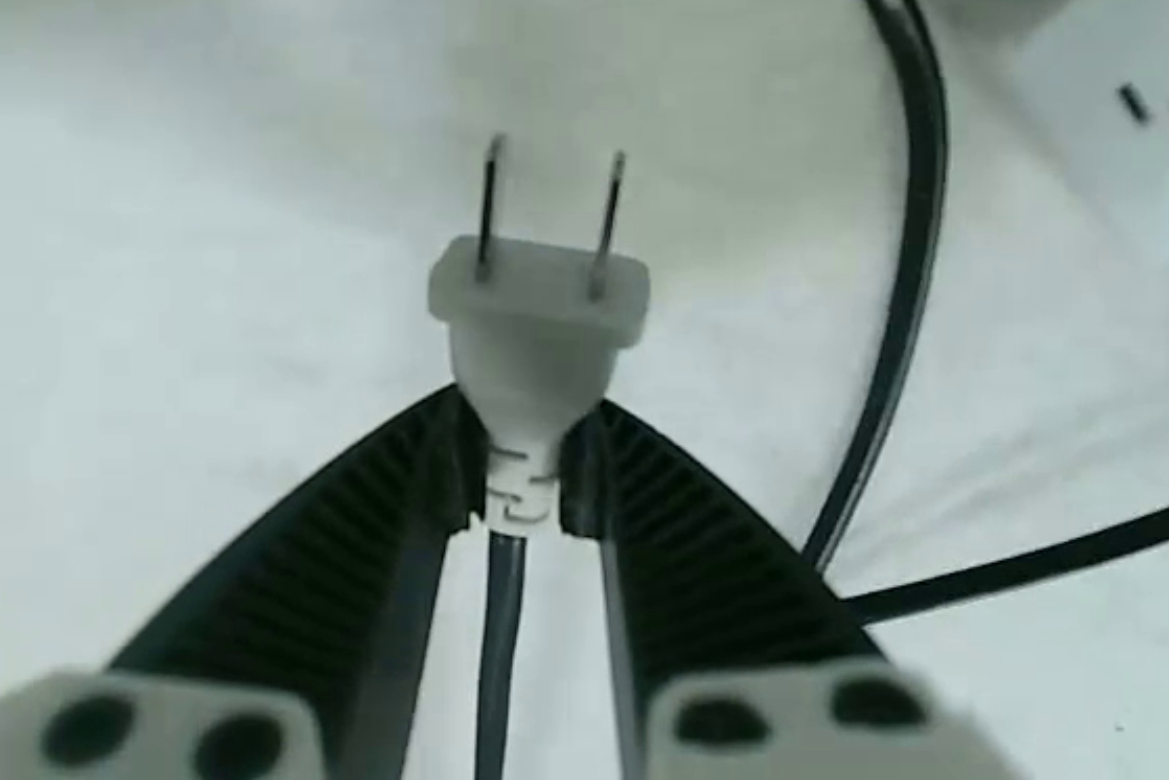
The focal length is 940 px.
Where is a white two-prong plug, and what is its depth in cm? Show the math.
Location: (540, 318)
Edge pixels: (430, 285), (611, 367)
Size in pixels = √((611 − 430)² + (367 − 285)²) = 199 px
Real size ≈ 2.5 cm
Depth = focal length × real size / size in pixels = 940 × 2.5 / 199 = 11.8 cm
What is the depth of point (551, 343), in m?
0.119
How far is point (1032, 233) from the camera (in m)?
0.148
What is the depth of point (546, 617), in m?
0.184
